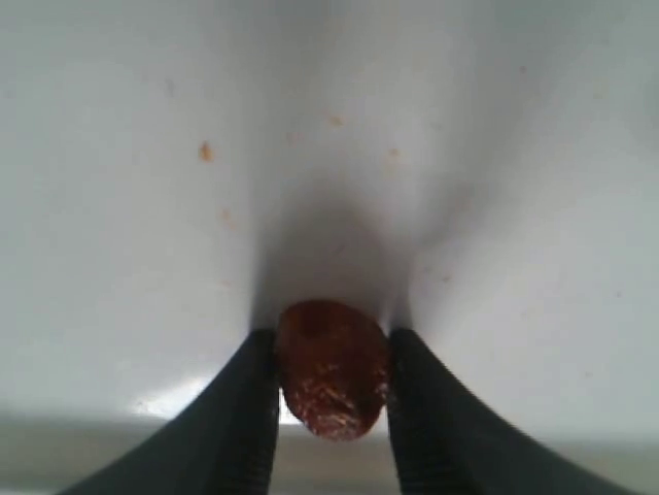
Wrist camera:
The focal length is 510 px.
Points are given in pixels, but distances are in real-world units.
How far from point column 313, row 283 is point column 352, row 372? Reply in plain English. Straight-line distance, point column 352, row 372 to point column 313, row 283: 22 mm.
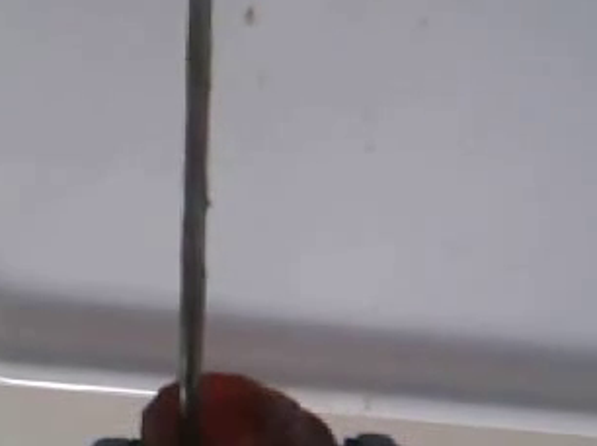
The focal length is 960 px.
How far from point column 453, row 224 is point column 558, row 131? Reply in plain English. Straight-line distance, point column 558, row 131 to point column 453, row 224: 32 mm.
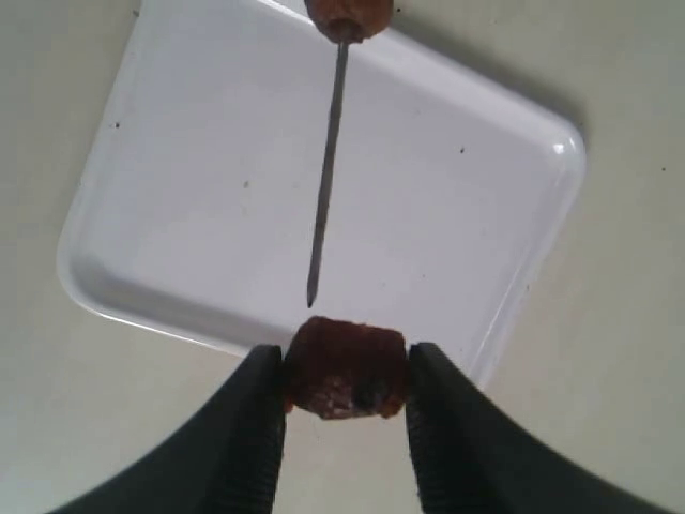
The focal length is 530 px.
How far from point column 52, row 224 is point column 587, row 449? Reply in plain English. Straight-line distance, point column 587, row 449 to point column 52, row 224: 376 mm.
